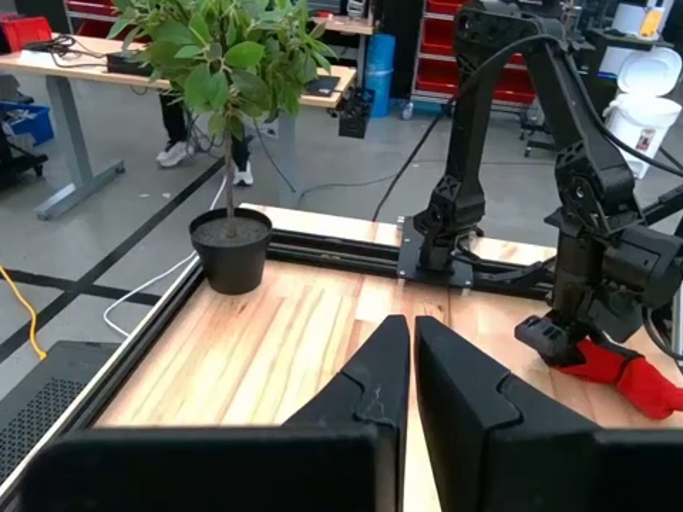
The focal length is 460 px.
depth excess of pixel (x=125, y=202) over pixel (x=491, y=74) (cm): 211
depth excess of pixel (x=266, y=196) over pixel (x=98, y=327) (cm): 99
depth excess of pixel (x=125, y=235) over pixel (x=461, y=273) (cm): 166
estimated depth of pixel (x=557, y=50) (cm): 50
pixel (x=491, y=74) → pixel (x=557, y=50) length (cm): 9
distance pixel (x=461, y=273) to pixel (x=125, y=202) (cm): 243
